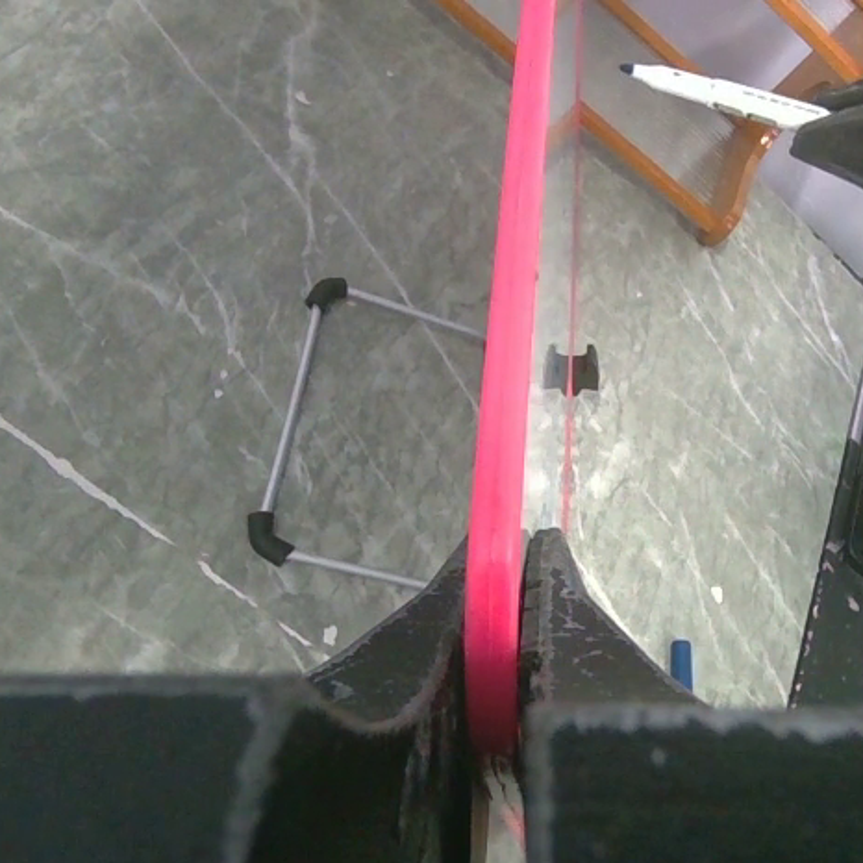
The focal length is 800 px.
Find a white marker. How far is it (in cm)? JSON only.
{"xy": [726, 97], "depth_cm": 28.1}
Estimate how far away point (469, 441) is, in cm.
42.8
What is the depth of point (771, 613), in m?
0.510
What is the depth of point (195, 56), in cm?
42.6
